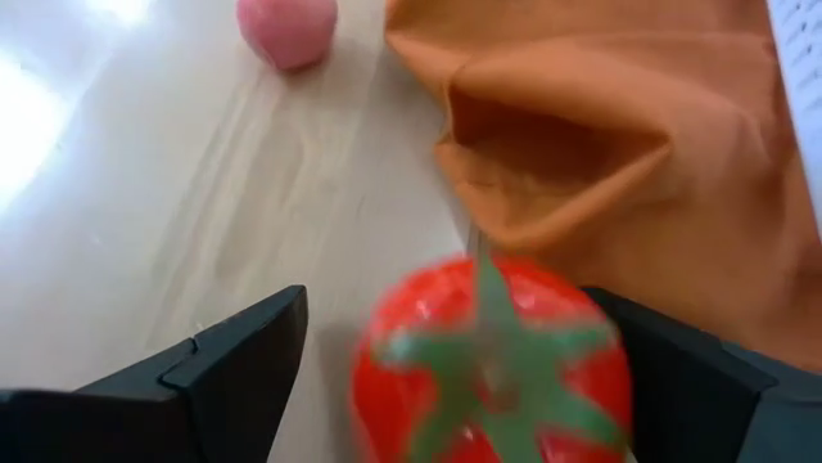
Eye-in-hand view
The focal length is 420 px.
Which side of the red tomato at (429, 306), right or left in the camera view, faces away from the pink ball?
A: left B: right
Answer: B
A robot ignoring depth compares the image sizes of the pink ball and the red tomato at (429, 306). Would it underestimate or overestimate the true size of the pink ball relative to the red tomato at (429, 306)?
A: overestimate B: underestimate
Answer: B
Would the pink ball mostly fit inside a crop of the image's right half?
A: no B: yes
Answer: A
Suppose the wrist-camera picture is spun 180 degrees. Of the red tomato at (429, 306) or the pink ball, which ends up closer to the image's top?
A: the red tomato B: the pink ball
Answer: A
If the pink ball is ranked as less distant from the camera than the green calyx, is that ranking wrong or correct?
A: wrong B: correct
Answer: A
